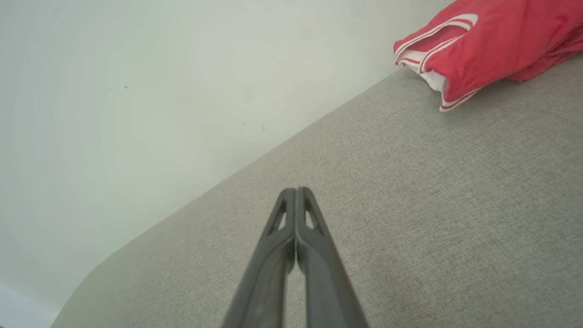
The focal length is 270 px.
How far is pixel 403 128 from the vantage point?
0.286 m

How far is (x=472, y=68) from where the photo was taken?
0.209 m

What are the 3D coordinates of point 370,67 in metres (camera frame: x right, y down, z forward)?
(0.171, -0.209, 0.587)

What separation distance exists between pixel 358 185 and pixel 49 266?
1095 mm

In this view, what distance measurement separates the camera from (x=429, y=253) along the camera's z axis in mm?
170

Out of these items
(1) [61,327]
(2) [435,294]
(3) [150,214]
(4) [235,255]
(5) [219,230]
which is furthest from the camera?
(3) [150,214]

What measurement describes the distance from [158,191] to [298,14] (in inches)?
21.87

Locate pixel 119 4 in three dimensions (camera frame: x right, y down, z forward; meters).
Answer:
(-0.327, -0.303, 0.537)

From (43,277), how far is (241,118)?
91.1 cm

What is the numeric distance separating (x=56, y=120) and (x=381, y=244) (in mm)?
773

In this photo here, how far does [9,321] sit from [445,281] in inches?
62.40

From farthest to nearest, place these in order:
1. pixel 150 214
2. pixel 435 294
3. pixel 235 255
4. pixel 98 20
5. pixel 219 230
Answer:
1. pixel 150 214
2. pixel 98 20
3. pixel 219 230
4. pixel 235 255
5. pixel 435 294

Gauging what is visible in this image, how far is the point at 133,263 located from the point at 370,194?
0.417 metres

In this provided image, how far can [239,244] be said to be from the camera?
295 millimetres

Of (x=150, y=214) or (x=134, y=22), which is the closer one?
(x=134, y=22)

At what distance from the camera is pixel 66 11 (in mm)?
540

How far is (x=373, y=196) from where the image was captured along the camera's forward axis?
0.774 feet

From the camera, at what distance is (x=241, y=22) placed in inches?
21.70

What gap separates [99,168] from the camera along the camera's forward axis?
694mm

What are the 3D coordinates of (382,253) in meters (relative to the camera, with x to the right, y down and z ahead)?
(0.067, 0.067, 0.189)

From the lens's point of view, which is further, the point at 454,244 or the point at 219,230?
the point at 219,230

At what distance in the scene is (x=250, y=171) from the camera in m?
0.454

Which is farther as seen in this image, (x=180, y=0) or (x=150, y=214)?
(x=150, y=214)
